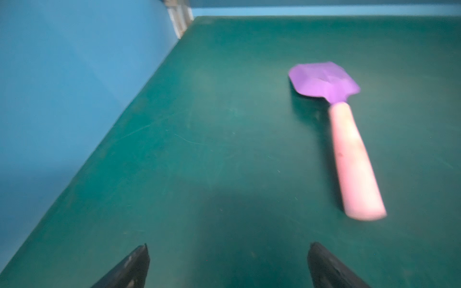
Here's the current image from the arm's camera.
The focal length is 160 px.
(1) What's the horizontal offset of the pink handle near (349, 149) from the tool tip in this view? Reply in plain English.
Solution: 0.105 metres right, roughly.
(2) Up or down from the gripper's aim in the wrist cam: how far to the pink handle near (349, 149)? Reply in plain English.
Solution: A correction of 0.034 metres up.
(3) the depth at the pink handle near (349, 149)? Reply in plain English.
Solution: About 0.136 metres.
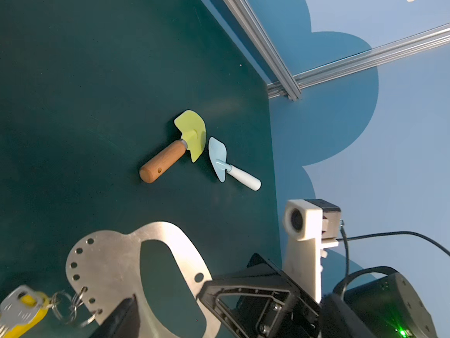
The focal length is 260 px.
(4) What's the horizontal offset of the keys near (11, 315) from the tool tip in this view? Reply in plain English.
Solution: 0.162 metres left, roughly.
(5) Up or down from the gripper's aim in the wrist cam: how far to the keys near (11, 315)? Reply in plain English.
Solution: A correction of 0.097 metres down.
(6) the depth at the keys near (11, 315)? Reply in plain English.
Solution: About 0.194 metres.
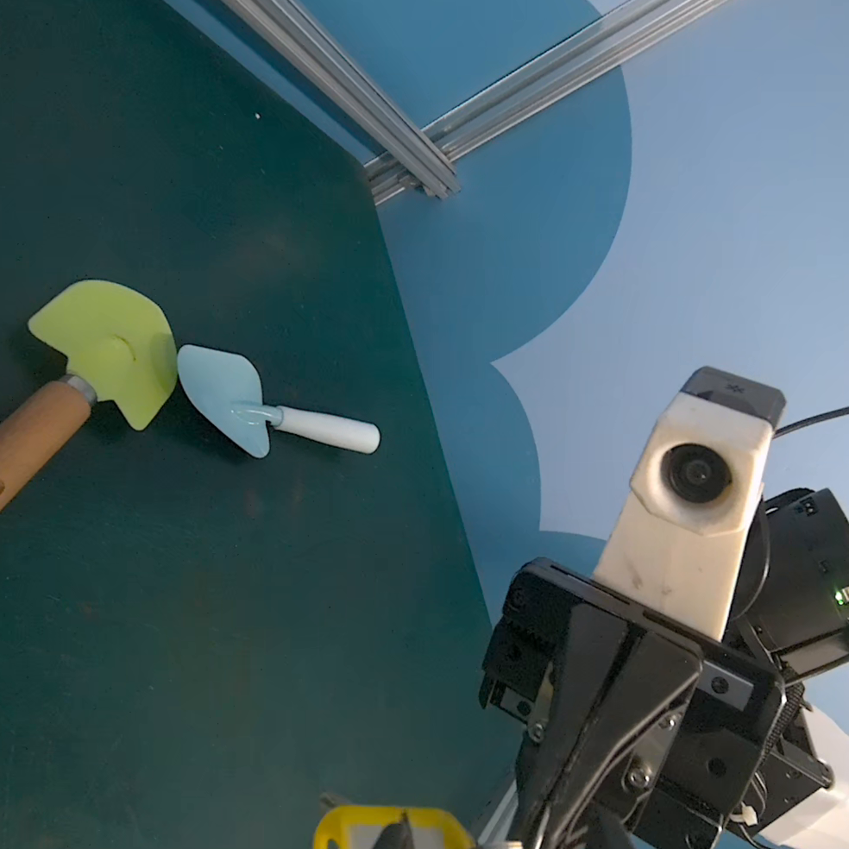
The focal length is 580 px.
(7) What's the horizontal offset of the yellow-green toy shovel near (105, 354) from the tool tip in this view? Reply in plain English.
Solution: 0.211 metres left, roughly.
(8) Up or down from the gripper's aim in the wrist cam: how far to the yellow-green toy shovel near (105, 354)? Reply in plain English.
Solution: A correction of 0.018 metres up.
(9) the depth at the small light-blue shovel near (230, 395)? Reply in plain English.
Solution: About 0.398 metres.
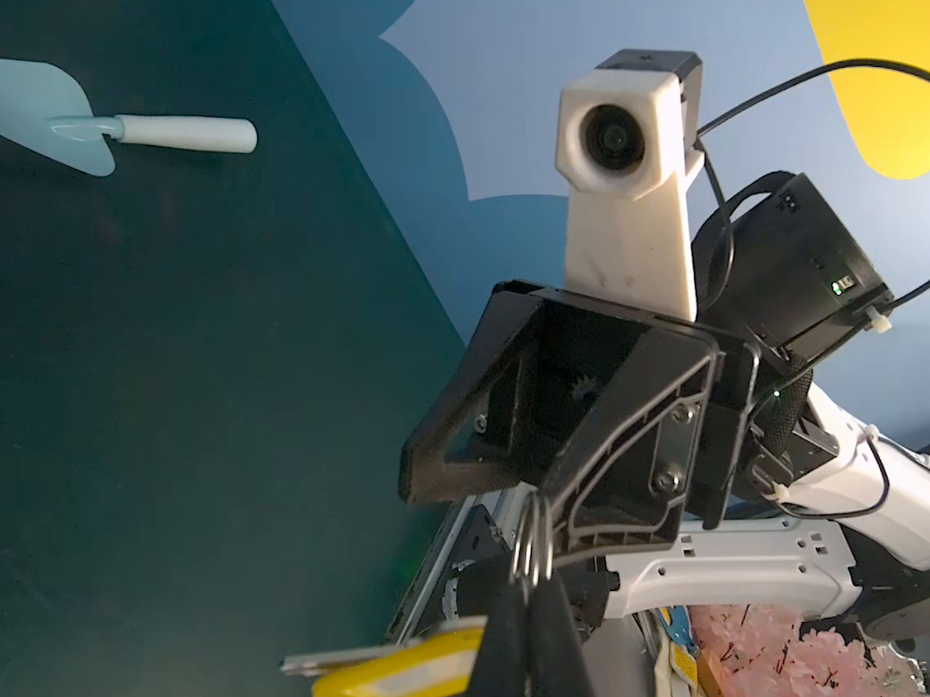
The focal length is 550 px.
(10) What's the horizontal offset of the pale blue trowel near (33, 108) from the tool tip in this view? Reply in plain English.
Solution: 0.284 metres left, roughly.
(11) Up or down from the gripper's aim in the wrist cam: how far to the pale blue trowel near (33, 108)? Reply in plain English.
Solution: A correction of 0.034 metres up.
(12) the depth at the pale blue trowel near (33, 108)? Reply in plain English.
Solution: About 0.322 metres.
